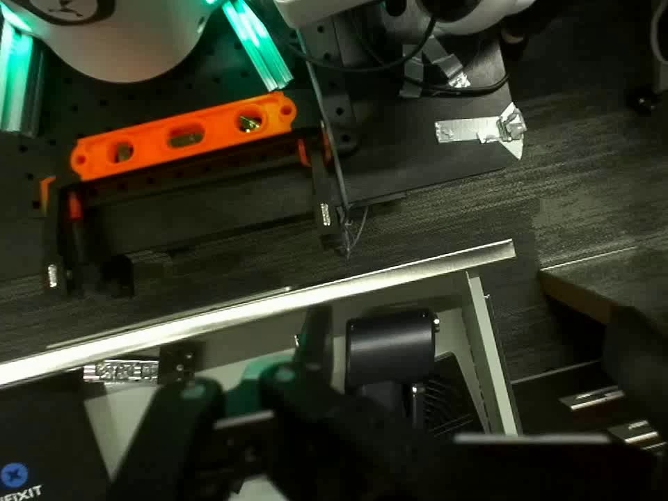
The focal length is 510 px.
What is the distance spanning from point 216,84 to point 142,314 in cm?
97.7

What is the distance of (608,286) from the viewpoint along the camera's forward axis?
1081mm

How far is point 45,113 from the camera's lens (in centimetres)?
47.7

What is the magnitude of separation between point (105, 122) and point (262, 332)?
234 millimetres

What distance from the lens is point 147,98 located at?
47.3cm

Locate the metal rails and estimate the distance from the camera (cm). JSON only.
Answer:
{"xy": [14, 84], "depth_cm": 45.3}

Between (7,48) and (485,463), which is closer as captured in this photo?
(485,463)

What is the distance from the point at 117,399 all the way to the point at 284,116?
0.297 m

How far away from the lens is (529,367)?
1.246 meters

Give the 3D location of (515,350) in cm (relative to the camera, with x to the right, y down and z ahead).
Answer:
(45.8, 25.1, 125.0)

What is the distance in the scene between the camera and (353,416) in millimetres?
93

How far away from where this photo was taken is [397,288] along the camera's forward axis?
1.530ft

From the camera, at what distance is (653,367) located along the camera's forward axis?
0.417ft

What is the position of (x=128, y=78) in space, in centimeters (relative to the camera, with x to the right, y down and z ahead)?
(-17.1, -14.4, 44.4)

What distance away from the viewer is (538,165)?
1246 millimetres

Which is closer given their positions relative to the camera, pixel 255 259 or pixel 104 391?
pixel 104 391

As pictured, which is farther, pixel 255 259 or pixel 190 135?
pixel 255 259

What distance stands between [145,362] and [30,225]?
16.1 cm
